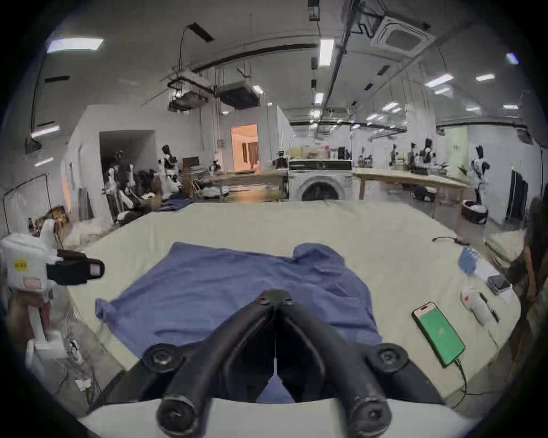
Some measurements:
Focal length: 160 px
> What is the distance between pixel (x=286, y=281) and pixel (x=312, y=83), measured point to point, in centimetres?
Roughly 907 cm in a straight line.
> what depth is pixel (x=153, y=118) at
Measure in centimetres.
342 cm.
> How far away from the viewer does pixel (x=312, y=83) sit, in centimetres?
603 cm from the camera.
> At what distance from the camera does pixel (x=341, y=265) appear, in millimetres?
The camera is 390 mm from pixel (x=341, y=265).
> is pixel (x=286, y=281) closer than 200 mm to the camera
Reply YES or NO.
NO.
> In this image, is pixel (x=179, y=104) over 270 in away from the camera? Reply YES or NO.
NO.
